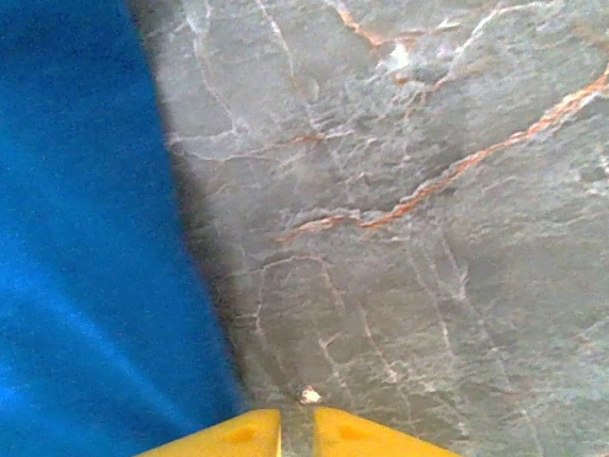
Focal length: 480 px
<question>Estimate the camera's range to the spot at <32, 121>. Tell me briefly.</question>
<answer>It's roughly 8.7 cm from the lens.</answer>
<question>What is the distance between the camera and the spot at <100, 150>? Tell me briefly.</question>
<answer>8.7 cm from the camera.</answer>
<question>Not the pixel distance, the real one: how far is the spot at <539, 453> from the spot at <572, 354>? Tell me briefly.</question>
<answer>Looks like 2.1 cm.</answer>
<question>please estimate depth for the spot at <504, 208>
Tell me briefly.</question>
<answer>About 8.2 cm from the camera.</answer>
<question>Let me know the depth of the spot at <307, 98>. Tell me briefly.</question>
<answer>Close to 8.4 cm.</answer>
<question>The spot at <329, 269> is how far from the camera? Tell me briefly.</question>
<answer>Its depth is about 8.8 cm.</answer>
